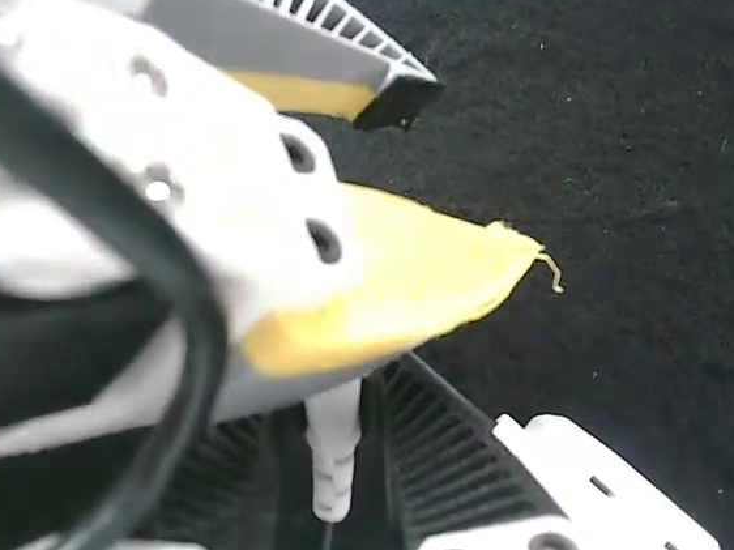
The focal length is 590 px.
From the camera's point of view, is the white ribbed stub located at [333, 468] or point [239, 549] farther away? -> the white ribbed stub located at [333, 468]
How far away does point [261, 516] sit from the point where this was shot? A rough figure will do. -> 9 cm
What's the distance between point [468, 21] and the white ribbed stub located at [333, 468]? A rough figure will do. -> 13 cm
